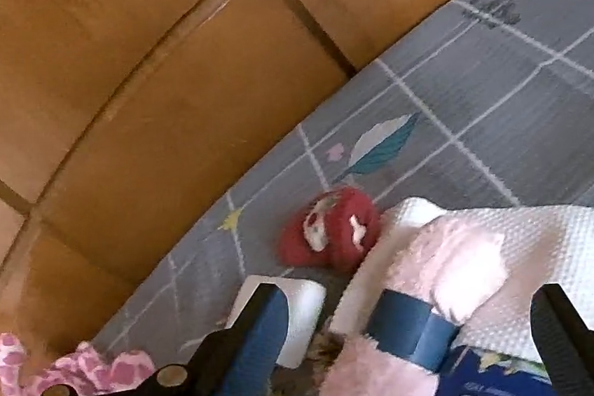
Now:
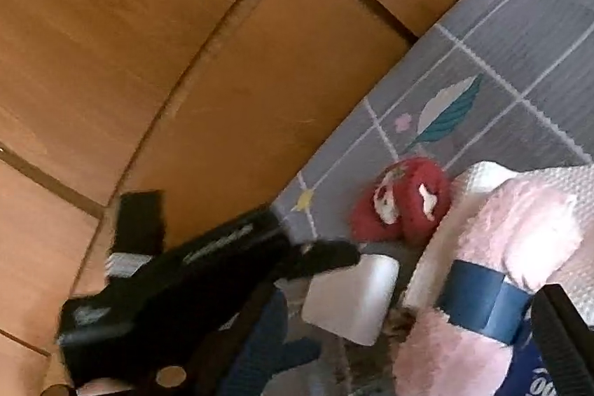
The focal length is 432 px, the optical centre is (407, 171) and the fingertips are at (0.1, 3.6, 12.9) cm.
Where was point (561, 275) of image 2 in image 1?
[486, 309]
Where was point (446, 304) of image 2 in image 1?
[375, 331]
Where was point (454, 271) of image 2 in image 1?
[384, 300]
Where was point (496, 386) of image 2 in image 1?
out of view
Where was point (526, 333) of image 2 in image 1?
[453, 360]
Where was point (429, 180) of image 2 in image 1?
[360, 211]
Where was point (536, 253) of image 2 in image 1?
[464, 287]
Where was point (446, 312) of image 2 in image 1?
[375, 338]
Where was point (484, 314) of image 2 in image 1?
[412, 342]
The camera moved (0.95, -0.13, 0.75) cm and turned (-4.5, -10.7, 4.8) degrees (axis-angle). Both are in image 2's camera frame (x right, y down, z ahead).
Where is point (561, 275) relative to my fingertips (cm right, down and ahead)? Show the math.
Same point in image 1: (486, 309)
Lens distortion: too large to triangulate
Depth by eye ≈ 18.8 cm
Right of the camera ≈ 7.1 cm
Down from the camera ≈ 4.8 cm
Offset = (right, down, depth) − fingertips = (7.1, 4.8, 18.8) − (0.1, 3.6, 12.9) = (7.0, 1.2, 5.9) cm
Between the fingers? no
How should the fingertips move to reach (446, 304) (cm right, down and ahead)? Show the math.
Same point in image 1: (375, 331)
Lens distortion: too large to triangulate
Depth by eye ≈ 19.5 cm
Right of the camera ≈ 1.8 cm
Down from the camera ≈ 6.2 cm
Offset = (right, down, depth) − fingertips = (1.8, 6.2, 19.5) − (0.1, 3.6, 12.9) = (1.7, 2.6, 6.6) cm
Between the fingers? no
